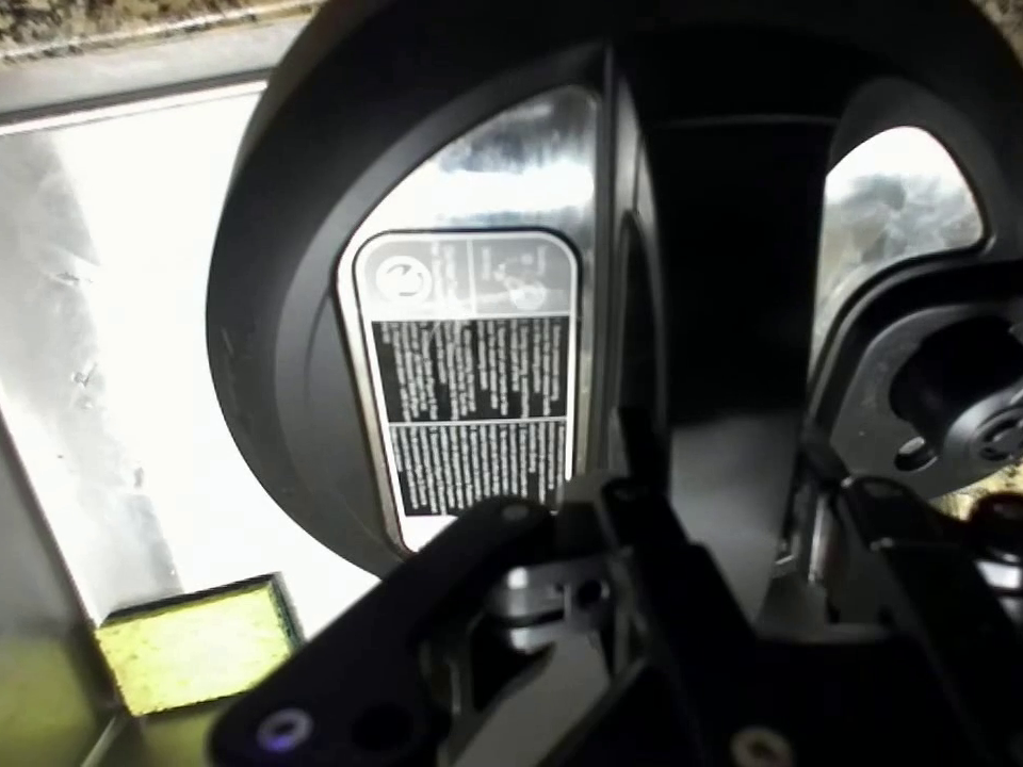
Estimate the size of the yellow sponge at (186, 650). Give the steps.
Physical size ≈ 12.2 cm
Opposite edges: (111, 668), (292, 625)
Size in pixels = √((292 - 111)² + (668 - 625)²) = 186 px
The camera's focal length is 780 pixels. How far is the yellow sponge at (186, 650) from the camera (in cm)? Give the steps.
Depth = focal length · physical size / size in pixels = 780 · 12.2 / 186 = 51.2 cm
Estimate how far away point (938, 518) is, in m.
0.124
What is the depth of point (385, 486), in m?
0.192
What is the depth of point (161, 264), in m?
0.471
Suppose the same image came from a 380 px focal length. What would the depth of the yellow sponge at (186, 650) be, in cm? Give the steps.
Depth = focal length · physical size / size in pixels = 380 · 12.2 / 186 = 24.9 cm
